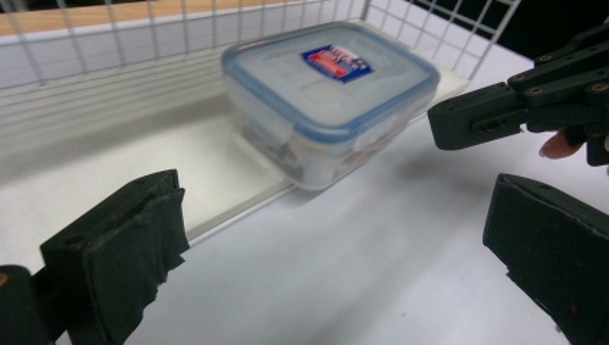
Which is closer to where the photo was taken from, the surface at 336,177 or the surface at 355,20?
Answer:
The surface at 336,177.
What's the distance from my viewpoint to the surface at 170,104? Don't use digits.
Answer:
Twenty-one centimetres.
The surface at 213,39 — depth? Don't use digits.
Answer:
Twenty-eight centimetres.
Tell me the distance from the viewpoint to the surface at 445,260. Don't use digits.
Answer:
Eighteen centimetres.
What is the depth value of the surface at 223,35? Don't use digits.
Answer:
Twenty-nine centimetres.
Judge whether the surface at 529,314 lies more than 7 centimetres away from the camera.
Answer:
Yes.
